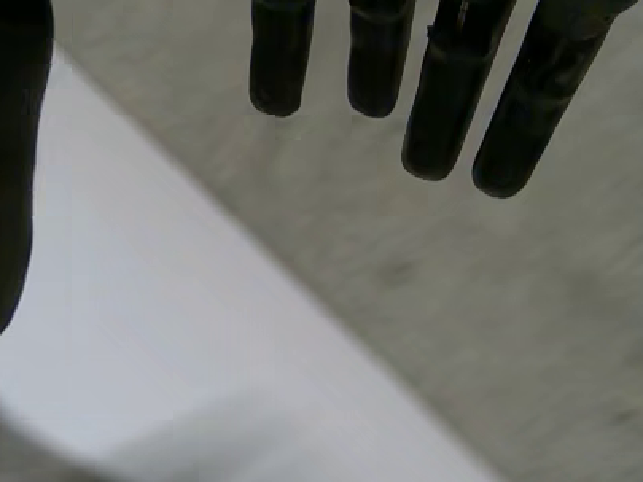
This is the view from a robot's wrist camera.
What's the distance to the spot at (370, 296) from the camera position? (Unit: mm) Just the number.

558

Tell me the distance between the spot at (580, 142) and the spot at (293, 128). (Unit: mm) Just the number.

241

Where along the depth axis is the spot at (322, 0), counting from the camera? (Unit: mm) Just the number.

568

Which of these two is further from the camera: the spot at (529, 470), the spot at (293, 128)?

spot at (293, 128)

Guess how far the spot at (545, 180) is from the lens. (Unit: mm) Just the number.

496

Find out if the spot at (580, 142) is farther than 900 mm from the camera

No

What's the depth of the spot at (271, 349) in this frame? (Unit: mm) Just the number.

460

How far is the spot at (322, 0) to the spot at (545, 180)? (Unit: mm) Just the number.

247

